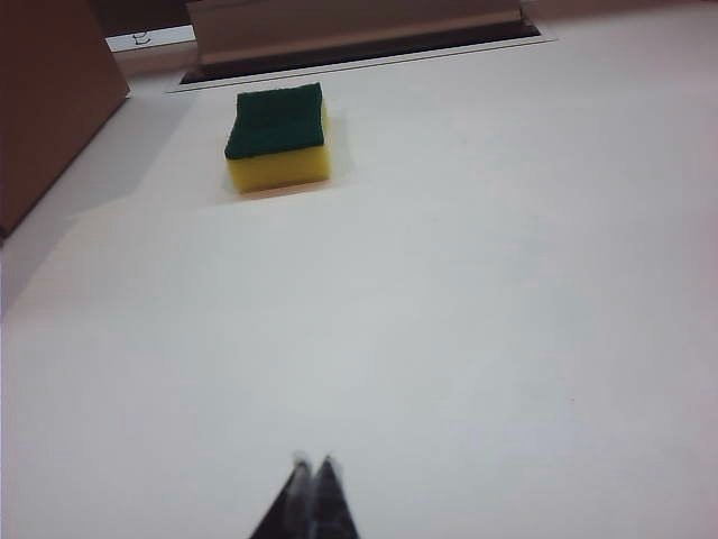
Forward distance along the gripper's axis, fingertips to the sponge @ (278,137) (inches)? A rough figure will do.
12 in
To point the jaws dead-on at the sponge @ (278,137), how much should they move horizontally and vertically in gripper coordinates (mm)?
left by 59 mm and down by 29 mm
